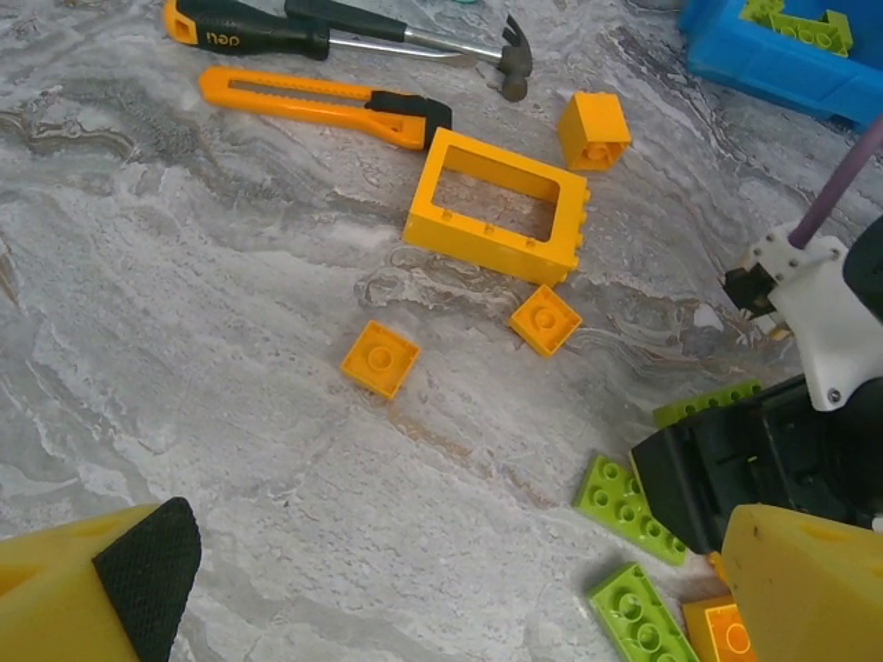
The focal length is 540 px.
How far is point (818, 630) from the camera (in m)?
0.070
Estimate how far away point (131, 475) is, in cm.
25.4
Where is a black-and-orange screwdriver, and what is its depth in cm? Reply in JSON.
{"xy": [222, 26], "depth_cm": 32.4}
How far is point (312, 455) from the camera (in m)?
0.274
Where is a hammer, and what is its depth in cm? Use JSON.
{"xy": [513, 58], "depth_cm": 37.3}
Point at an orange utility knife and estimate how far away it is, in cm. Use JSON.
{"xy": [406, 120], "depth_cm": 33.8}
